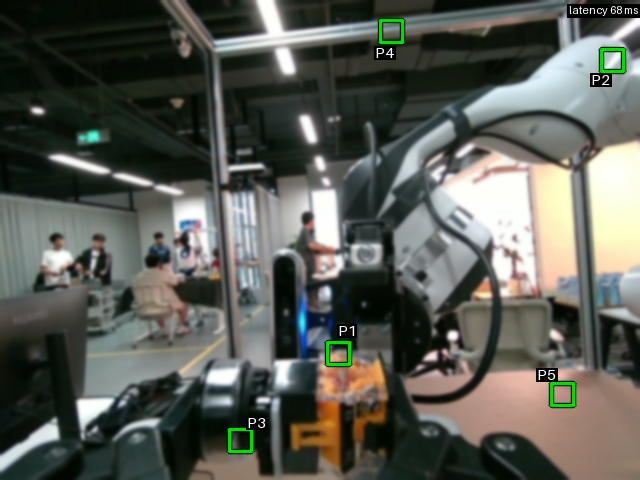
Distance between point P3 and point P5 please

Roughly 123.4 cm.

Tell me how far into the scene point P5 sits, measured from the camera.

Roughly 107.8 cm.

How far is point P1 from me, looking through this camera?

Roughly 15.5 cm.

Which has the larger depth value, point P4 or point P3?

Point P4.

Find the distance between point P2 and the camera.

Roughly 43.6 cm.

